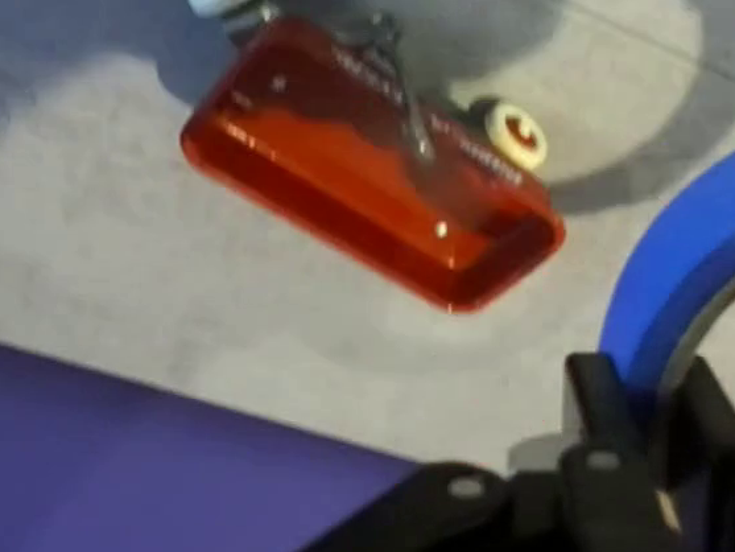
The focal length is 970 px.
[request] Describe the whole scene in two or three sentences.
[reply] A shiny red tray-like container sits on a pale grey surface, with a small cream ring-shaped object beside it. A blue ring-shaped object is at the right edge near the black gripper fingers, and a flat purple area fills the lower left.
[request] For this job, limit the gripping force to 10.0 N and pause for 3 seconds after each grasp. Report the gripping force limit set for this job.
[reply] The gripping force limit is 10.0 N.
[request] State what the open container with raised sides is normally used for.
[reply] It is normally used for holding or carrying small items.
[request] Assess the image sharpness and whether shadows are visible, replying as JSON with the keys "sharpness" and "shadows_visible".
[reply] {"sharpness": "blurry", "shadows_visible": true}
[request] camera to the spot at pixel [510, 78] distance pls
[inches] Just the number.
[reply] 10.7
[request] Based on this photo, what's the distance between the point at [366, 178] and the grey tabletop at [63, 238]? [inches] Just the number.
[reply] 5.0
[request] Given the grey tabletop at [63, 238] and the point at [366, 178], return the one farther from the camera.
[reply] grey tabletop
